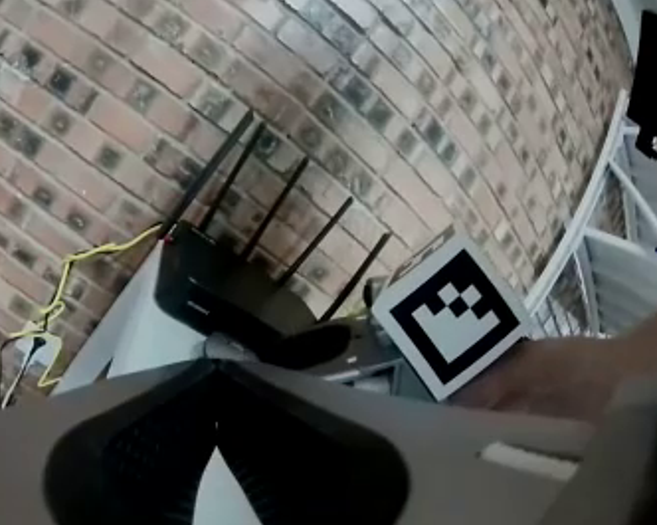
**Question:** How far is pixel <390, 262> from where the picture was taken?
(A) 0.68 meters
(B) 0.40 meters
**Answer:** (A)

**Question:** Which one is closer up, pixel <10, 232> or pixel <143, 339>?
(A) pixel <10, 232>
(B) pixel <143, 339>
**Answer:** (B)

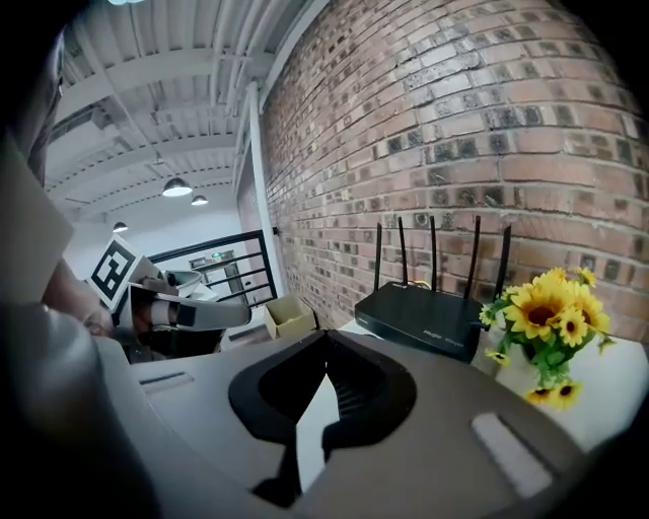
**Question:** How far is pixel <205, 318> from where the picture was taken?
(A) 0.21 meters
(B) 0.12 meters
**Answer:** (B)

**Question:** Which one is closer up, pixel <304, 127> or pixel <436, 177>?
(A) pixel <436, 177>
(B) pixel <304, 127>
**Answer:** (A)

